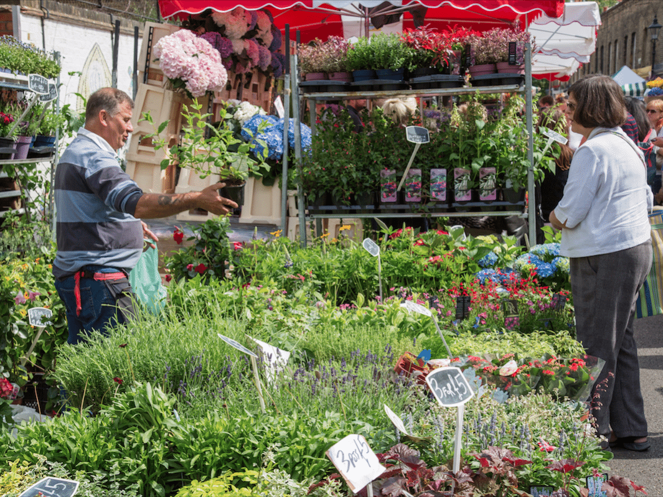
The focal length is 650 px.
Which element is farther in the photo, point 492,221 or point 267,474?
point 492,221

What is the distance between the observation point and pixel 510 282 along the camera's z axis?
154 inches

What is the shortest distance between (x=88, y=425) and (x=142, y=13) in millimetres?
12898

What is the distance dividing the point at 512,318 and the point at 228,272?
181cm

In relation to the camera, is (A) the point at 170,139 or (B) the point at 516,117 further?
(A) the point at 170,139

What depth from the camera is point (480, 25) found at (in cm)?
829

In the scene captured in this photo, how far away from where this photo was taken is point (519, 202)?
15.8 feet

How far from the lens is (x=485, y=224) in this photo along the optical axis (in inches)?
243

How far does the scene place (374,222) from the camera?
577 centimetres

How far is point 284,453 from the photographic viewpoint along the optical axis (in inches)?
78.0

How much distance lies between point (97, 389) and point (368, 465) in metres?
1.46

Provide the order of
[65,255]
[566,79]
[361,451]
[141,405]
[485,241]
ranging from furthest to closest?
[566,79], [485,241], [65,255], [141,405], [361,451]

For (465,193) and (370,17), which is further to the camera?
(370,17)

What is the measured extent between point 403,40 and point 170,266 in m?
2.38

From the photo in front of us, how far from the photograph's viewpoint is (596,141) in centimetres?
302

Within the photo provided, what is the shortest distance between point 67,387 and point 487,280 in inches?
96.8

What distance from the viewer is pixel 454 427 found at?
84.5 inches

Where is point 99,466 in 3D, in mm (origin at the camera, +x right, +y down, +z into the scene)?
(-755, 713, 2129)

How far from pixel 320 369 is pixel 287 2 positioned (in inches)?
139

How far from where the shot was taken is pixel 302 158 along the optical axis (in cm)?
530

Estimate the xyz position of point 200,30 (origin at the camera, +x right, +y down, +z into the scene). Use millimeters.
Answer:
(-1213, -2024, 6037)

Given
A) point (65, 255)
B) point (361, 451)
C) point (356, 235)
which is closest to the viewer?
point (361, 451)

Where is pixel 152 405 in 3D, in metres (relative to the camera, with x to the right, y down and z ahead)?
(-0.60, 0.52, 2.16)
